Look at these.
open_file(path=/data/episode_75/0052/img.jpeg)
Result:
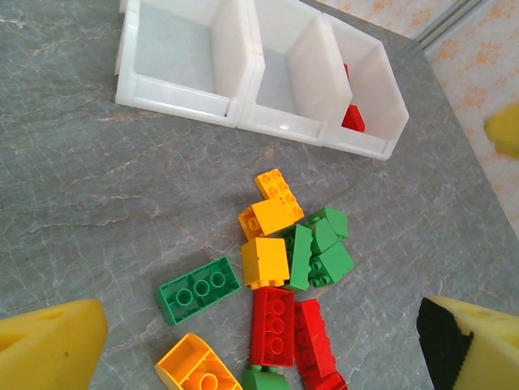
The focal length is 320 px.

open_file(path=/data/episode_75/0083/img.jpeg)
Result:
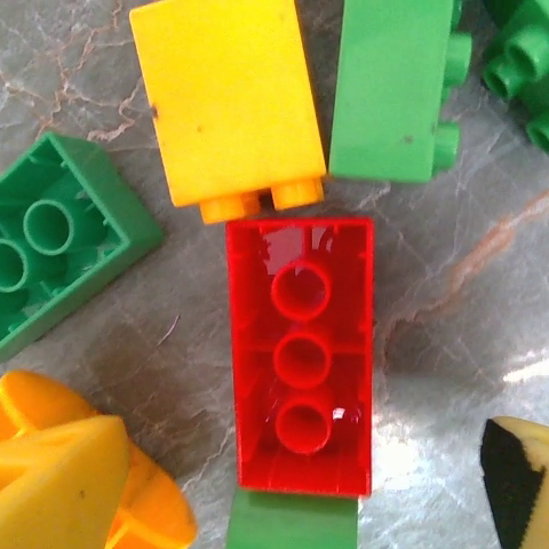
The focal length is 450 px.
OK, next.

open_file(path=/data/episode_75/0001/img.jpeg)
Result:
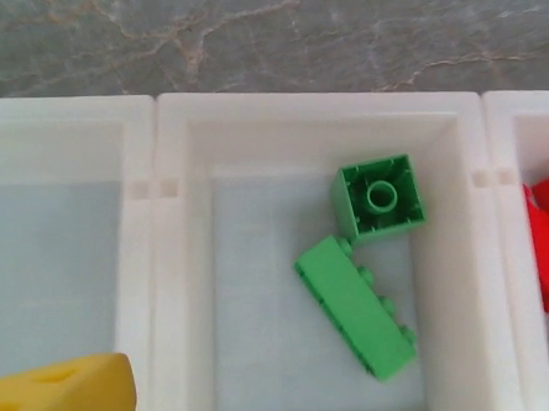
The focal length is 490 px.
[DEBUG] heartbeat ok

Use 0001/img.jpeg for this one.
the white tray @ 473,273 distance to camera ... 18 cm
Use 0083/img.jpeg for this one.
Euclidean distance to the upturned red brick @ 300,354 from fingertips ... 2 cm
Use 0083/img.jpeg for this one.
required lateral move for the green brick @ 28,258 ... Left
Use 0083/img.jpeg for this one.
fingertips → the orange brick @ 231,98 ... 7 cm
